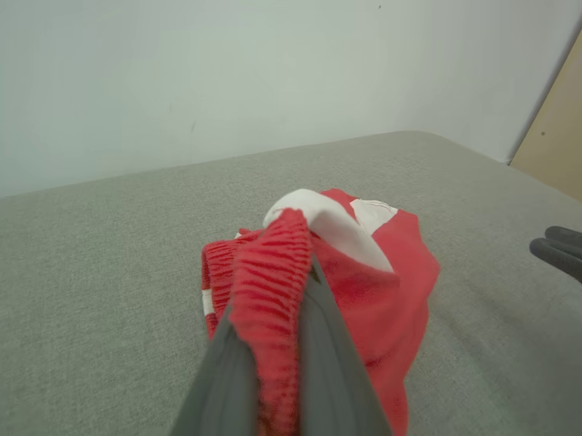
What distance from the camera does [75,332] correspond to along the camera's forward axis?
172 mm

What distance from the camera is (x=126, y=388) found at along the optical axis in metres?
0.153

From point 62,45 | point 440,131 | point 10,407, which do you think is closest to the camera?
point 10,407

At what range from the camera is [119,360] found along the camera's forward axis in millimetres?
164

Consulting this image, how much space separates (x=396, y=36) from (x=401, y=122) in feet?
0.673

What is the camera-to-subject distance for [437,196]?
0.376 m

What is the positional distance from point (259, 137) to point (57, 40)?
34.1cm

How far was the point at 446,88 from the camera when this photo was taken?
782mm

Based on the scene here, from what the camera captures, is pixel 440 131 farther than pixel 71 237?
Yes

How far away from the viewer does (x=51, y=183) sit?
1.454 ft

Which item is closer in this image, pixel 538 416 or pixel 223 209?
pixel 538 416

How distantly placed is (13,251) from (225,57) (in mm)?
411

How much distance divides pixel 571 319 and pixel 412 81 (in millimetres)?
624

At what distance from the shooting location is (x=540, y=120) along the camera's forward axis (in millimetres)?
1046

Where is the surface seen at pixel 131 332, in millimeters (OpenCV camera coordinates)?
(-102, 74, 179)

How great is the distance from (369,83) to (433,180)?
0.338m

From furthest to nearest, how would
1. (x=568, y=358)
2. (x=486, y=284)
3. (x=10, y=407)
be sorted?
1. (x=486, y=284)
2. (x=568, y=358)
3. (x=10, y=407)

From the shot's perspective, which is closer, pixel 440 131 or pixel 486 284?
pixel 486 284

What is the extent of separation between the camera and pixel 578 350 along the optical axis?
221 millimetres

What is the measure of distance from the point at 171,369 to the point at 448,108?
0.920 meters

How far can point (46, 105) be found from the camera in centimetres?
39.2

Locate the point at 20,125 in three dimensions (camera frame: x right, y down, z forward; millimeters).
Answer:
(-383, -133, 387)

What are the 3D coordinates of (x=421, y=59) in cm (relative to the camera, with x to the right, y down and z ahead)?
(29.8, -36.4, 68.8)
